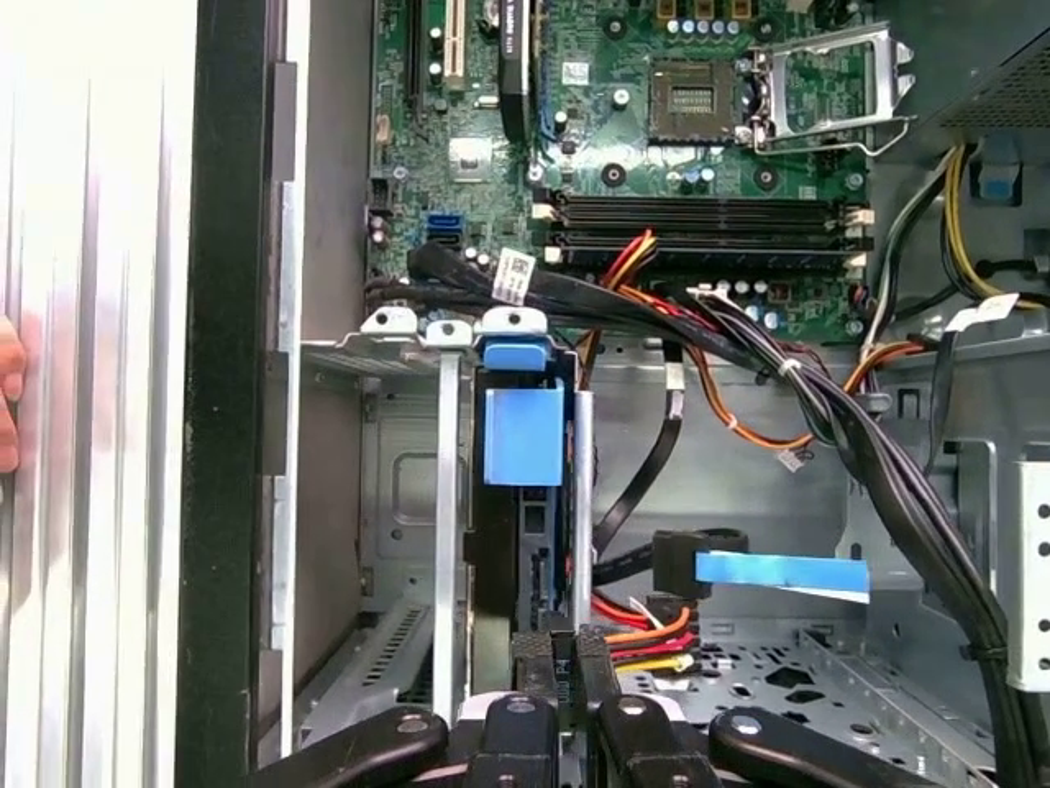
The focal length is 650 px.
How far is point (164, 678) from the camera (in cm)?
33.2
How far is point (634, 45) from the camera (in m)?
0.320
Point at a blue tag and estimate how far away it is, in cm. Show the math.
Position in the image: (780, 572)
Endpoints: (697, 561), (869, 583)
Size in the image = sqrt((869 - 697)^2 + (583 - 561)^2) = 173 px
True size: about 3.5 cm
Distance = focal length * true size / size in the image = 650 * 3.5 / 173 = 13.2 cm
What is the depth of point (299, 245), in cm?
16.8
